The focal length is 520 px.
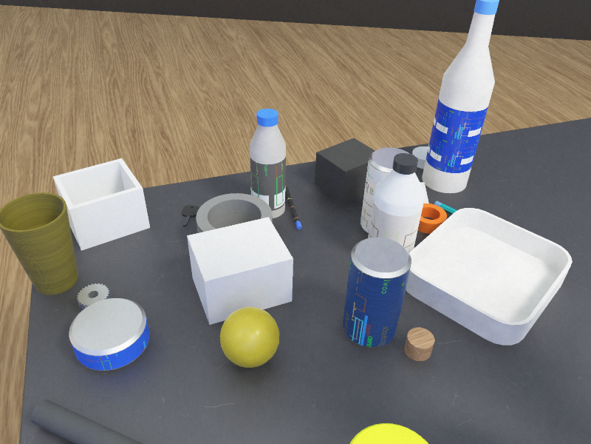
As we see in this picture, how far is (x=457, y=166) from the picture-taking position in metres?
0.846

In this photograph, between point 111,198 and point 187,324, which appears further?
point 111,198

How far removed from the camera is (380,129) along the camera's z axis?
101.53 inches

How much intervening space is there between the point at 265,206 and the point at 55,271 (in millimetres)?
290

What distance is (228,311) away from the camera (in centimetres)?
64.2

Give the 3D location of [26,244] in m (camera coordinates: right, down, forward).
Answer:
(-0.314, 0.026, 0.610)

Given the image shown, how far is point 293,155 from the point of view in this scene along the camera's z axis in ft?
7.763

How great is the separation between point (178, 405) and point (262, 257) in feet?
0.621

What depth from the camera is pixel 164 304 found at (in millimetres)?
668

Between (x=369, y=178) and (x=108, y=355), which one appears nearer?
(x=108, y=355)

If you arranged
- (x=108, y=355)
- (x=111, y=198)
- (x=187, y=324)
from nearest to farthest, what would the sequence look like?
(x=108, y=355), (x=187, y=324), (x=111, y=198)

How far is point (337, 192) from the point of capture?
0.844 m

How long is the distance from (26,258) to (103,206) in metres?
0.130

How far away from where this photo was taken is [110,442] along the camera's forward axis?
496mm

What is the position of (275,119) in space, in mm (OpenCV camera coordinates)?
(-28, -142, 726)

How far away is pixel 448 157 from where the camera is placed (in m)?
0.840

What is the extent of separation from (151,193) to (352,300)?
42.5 centimetres

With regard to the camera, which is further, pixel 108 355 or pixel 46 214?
pixel 46 214

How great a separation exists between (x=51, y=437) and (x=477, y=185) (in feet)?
2.391

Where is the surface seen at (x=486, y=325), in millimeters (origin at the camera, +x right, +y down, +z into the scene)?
(229, 124, 627)

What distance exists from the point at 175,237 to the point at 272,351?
27.7 cm

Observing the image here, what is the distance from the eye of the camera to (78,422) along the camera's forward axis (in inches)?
20.13

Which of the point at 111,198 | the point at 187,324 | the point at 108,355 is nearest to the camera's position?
the point at 108,355
